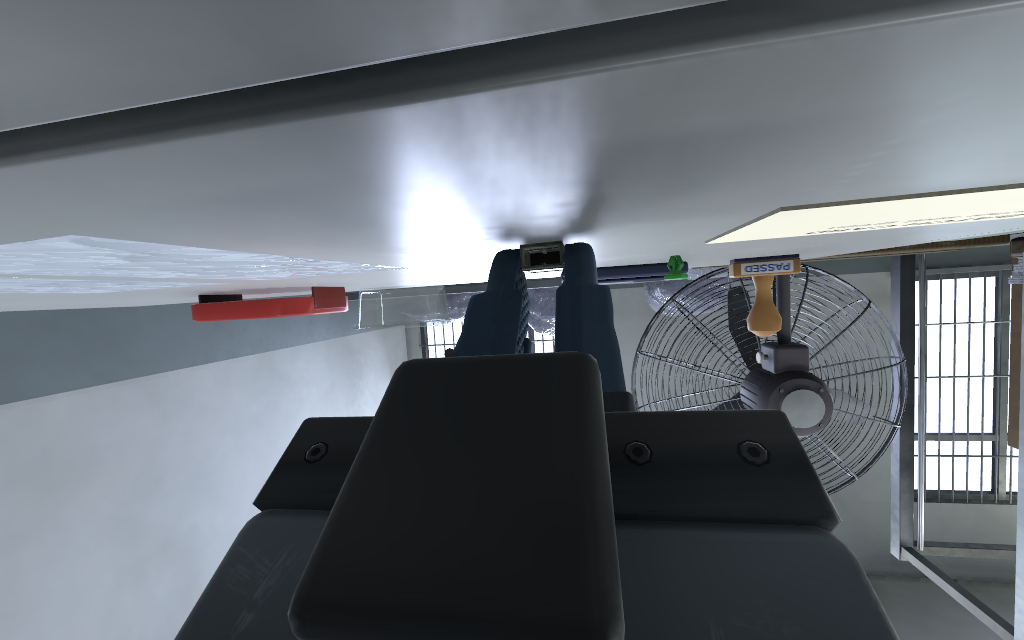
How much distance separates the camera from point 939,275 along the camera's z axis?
7.862 feet

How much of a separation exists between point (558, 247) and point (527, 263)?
14 mm

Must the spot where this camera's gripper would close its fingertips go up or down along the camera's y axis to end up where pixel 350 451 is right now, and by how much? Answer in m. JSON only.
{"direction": "down", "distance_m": 0.043}

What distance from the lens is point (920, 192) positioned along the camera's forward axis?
0.098m

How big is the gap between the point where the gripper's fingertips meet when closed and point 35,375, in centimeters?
144.1

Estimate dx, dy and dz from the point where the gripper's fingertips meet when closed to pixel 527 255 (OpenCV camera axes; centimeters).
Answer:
(-0.8, -0.8, -0.2)

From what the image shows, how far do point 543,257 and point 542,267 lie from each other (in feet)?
0.065

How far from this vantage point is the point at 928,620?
2189 mm

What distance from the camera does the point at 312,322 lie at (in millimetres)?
1952

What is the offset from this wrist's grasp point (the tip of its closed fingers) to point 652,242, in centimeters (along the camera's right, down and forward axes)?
(4.9, -1.7, 1.8)

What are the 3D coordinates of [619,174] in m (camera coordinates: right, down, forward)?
(0.018, -0.025, 0.066)

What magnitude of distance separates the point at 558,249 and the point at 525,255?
0.015 meters

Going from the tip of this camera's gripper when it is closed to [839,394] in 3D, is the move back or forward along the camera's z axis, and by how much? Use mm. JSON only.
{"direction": "forward", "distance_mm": 1004}

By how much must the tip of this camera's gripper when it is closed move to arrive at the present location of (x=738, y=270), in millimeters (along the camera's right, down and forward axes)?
(193, -27, 198)

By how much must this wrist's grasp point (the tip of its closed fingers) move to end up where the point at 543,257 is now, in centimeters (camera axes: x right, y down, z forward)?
(-0.1, -0.8, 0.5)

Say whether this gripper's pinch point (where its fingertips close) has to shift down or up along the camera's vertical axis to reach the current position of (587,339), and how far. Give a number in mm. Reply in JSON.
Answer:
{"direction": "down", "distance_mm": 23}

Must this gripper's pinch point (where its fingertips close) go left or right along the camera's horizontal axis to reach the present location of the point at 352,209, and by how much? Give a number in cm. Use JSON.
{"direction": "left", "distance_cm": 4.6}

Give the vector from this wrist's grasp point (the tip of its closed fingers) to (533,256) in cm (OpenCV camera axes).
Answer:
(-0.5, -0.9, 0.6)

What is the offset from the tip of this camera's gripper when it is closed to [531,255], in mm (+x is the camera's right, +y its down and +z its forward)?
(-6, -9, 6)

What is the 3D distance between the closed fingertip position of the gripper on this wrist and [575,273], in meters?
0.029
